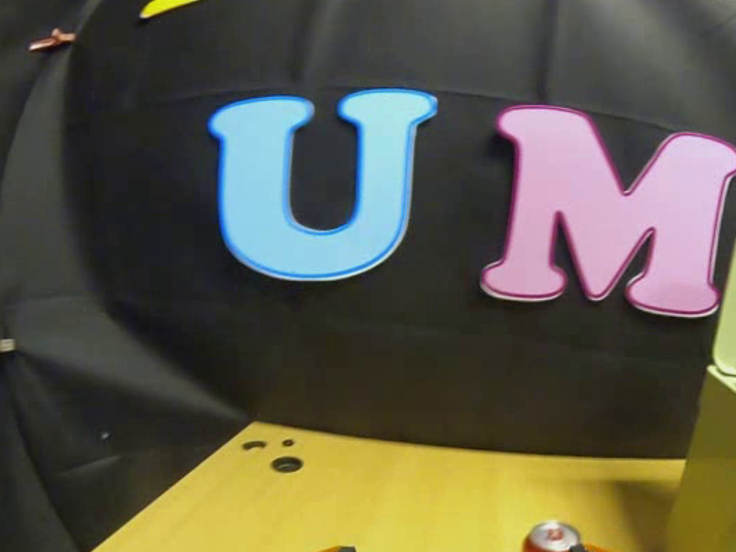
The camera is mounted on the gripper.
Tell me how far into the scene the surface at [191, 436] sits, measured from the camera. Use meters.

The depth is 0.783 meters.

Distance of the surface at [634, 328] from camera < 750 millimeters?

yes

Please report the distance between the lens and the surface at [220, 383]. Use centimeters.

The surface at [220, 383] sits about 76.7 centimeters away.

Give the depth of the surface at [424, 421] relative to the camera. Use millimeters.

Depth: 692 millimeters.

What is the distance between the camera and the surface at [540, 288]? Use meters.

Roughly 0.588 meters.

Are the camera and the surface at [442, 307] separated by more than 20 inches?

yes

